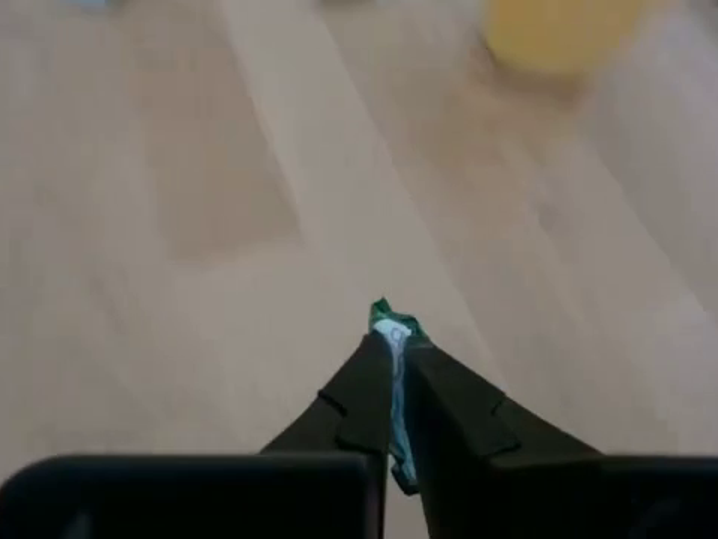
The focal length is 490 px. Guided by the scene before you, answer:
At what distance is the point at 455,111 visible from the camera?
22.3 cm

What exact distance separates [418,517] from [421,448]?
67 millimetres

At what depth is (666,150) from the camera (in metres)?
0.235

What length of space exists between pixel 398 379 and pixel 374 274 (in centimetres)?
8.3

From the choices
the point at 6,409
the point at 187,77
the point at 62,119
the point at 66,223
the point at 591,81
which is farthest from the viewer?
the point at 591,81

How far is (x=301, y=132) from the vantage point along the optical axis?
20.2 cm

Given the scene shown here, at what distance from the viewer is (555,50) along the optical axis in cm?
21.4

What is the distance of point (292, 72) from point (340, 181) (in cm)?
6.4

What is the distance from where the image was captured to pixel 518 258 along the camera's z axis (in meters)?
0.190

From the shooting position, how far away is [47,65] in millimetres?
197

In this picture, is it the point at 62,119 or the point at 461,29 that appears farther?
the point at 461,29

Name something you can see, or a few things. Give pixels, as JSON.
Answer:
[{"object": "packet", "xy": [388, 321]}]

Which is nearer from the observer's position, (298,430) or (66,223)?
(298,430)

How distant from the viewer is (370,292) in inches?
6.78

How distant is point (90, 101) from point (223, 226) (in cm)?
8.1

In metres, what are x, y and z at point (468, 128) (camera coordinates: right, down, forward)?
(0.049, -0.064, 0.219)

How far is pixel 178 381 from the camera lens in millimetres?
147

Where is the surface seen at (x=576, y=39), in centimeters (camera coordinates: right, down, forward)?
(9.2, -9.7, 20.6)
